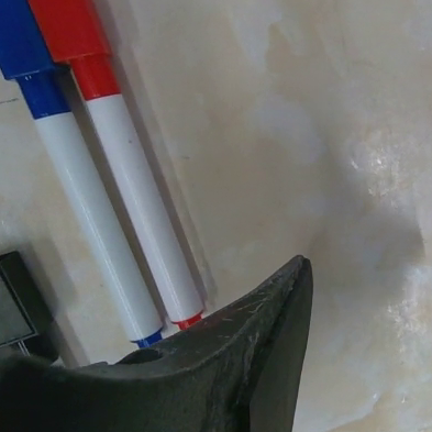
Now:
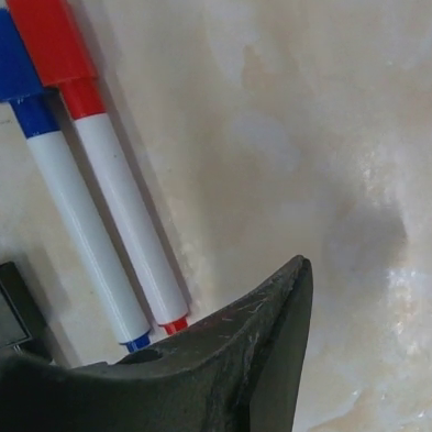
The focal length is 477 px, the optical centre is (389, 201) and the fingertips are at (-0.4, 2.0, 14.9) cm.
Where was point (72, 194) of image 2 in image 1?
[82, 180]
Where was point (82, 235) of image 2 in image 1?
[94, 225]
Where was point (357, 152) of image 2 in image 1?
[386, 142]
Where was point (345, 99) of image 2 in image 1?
[375, 85]
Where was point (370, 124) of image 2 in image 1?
[401, 113]
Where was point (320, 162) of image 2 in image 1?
[345, 151]
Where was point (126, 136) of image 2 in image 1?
[141, 120]
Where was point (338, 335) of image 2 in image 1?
[358, 336]
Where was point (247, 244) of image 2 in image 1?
[268, 237]
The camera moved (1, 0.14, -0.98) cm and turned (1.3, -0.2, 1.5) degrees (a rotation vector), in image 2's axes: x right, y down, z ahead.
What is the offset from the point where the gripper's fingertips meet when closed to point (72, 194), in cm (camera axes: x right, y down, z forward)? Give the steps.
Match in image 1: (82, 180)
Lens distortion: small
With the camera's turn undone = (82, 180) rotated by (-1.3, 0.2, -1.5) degrees = (84, 199)
Parallax in x = 84 - 72 = 12 px
Pixels from centre = 84 - 389 = -305 px
Depth = (focal length * move right - pixels from centre * move ahead) / parallax = (477 * 1 - (-305) * (-0.98)) / 12 = (477 - 298.9) / 12 = 178.1 / 12 = 14.8 cm
Right of the camera: about -10.0 cm
Down from the camera: about -0.2 cm
From the fingertips = (right, down, depth) - fingertips = (-10.0, -0.2, 14.8) - (-0.4, 2.0, 14.9) = (-9.6, -2.2, -0.1) cm
Would the fingertips close on that exact spot? no
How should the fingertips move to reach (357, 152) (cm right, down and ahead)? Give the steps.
Match in image 1: (386, 142)
Lens distortion: small
With the camera's turn undone = (386, 142) rotated by (-1.3, 0.2, -1.5) degrees = (386, 153)
Parallax in x = 386 - 357 = 29 px
Pixels from centre = 386 - 389 = -3 px
Depth = (focal length * move right - pixels from centre * move ahead) / parallax = (477 * 1 - (-3) * (-0.98)) / 29 = (477 - 2.94) / 29 = 474.06 / 29 = 16.3 cm
Right of the camera = (x - centre x) * depth / focal length = (357 - 389) * 16.3 / 477 = -1.1 cm
Down from the camera = (y - centre y) * depth / focal length = (152 - 201) * 16.3 / 477 = -1.7 cm
From the fingertips = (right, down, depth) - fingertips = (-1.1, -1.7, 16.3) - (-0.4, 2.0, 14.9) = (-0.7, -3.7, 1.4) cm
Would the fingertips close on that exact spot? no
